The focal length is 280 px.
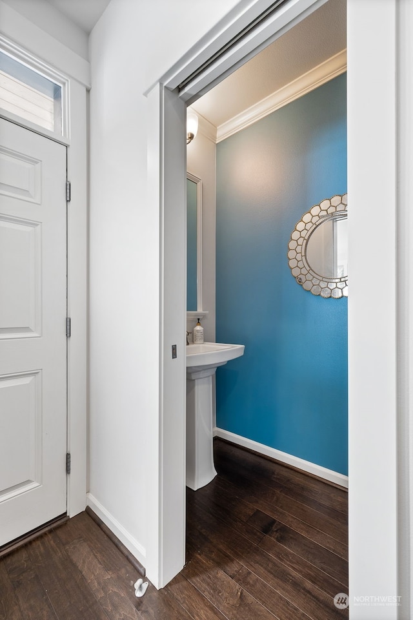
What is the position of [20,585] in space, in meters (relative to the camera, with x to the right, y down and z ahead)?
(-0.77, 1.15, 1.17)

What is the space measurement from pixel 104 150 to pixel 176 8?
0.70 metres

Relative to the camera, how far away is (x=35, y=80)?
149 centimetres

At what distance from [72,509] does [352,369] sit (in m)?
1.73

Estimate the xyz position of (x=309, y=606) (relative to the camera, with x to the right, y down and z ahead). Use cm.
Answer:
(40, 116, 110)

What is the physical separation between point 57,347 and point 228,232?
5.53 feet

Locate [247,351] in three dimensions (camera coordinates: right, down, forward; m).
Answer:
(0.35, 0.35, 2.39)

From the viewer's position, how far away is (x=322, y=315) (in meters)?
1.96

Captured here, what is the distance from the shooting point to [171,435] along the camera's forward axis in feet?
3.93

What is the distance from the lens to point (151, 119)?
118 cm

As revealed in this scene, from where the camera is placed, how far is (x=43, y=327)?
149cm

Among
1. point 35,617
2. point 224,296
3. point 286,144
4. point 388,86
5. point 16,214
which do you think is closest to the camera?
point 388,86

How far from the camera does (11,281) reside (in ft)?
4.56

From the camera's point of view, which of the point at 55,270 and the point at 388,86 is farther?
the point at 55,270

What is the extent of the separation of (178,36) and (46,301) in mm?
1306

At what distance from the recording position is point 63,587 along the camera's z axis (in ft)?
3.81

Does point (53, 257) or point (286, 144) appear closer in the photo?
point (53, 257)

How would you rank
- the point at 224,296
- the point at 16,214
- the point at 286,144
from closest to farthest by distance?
the point at 16,214, the point at 286,144, the point at 224,296

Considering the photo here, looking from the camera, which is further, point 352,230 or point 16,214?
point 16,214

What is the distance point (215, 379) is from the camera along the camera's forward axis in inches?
103

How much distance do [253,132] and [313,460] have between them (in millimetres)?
2596

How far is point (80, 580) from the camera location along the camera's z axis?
3.90 ft

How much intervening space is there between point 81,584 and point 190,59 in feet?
6.93
